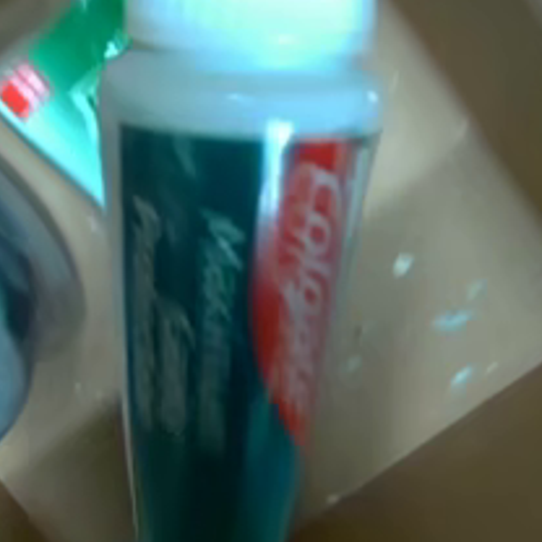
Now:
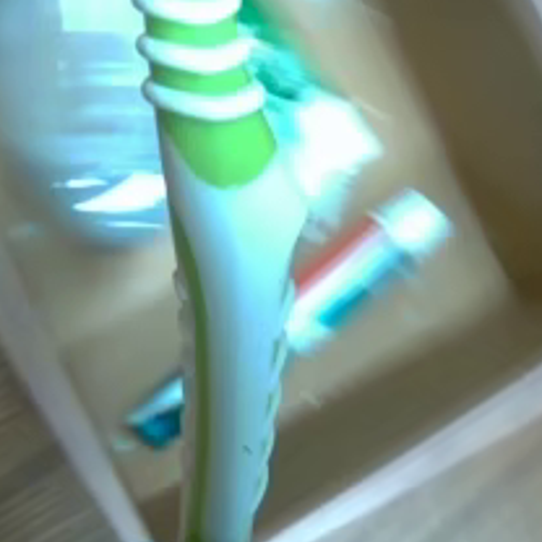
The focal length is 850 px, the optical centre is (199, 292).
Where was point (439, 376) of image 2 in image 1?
[483, 499]
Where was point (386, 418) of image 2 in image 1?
out of view
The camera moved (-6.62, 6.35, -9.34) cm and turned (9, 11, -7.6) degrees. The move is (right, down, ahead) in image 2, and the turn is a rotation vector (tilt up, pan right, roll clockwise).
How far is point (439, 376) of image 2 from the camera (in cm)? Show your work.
Match in image 1: (483, 499)
Lens distortion: small
With the camera's turn undone = (483, 499) rotated by (-9, -11, 7.6) degrees = (282, 661)
Parallax in y = 661 - 376 = 285 px
Pixels from centre = 661 - 292 = 369 px
Depth = (focal length * move down - pixels from centre * move ahead) / parallax = (850 * 6.35 - 369 * (-9.34)) / 285 = (5397.5 - (-3446.46)) / 285 = 8843.96 / 285 = 31.0 cm
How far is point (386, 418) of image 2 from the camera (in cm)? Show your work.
Match in image 1: out of view, so can't triangulate
Depth by eye ≈ 29.4 cm
